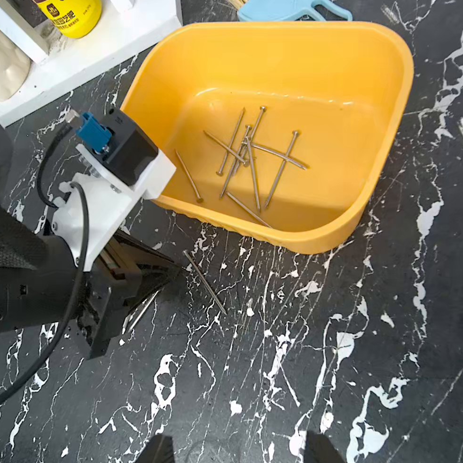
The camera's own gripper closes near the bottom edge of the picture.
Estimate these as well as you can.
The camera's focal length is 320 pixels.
Prompt: In the gripper's frame, what is the left/right and up/down move toward the shallow yellow-orange plastic tub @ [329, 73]?
Response: right: 0.076 meters; up: 0.106 meters

Prompt: Along the tool's pointing axis, how far past the tip is the shallow yellow-orange plastic tub?
Response: 0.255 meters

